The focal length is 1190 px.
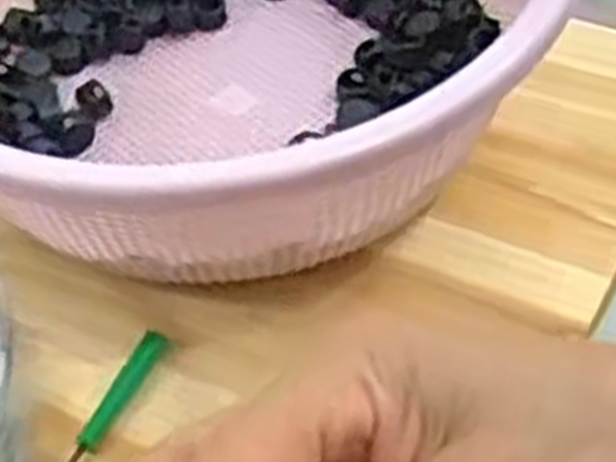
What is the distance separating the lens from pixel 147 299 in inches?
17.77

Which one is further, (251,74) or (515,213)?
(251,74)

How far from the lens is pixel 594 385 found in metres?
0.246

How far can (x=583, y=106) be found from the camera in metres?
0.514

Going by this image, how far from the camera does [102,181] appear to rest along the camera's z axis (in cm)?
35.4

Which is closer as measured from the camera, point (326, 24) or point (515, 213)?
point (515, 213)

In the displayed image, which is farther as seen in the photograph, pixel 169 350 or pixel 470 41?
pixel 470 41

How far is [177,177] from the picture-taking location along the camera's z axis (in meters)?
0.353

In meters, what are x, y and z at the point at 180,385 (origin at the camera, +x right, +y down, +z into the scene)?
(-0.046, 0.055, 0.430)

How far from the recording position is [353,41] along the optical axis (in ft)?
1.750

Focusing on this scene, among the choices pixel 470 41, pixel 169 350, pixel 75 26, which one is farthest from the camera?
pixel 75 26

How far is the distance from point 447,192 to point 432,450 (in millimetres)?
249

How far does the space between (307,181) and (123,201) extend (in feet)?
0.182

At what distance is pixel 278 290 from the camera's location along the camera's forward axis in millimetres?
448

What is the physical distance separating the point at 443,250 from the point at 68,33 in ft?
0.670

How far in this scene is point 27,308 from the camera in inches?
18.01

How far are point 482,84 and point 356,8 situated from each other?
0.608 feet

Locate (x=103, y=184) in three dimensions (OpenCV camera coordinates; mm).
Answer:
(-61, -14, 354)

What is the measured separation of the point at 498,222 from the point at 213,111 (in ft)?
0.437

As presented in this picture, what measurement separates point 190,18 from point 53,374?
193 millimetres

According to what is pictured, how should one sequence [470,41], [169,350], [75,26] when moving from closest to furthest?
[169,350] → [470,41] → [75,26]

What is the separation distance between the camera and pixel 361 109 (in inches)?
19.77

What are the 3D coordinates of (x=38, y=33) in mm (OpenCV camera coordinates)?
(-122, -89, 534)
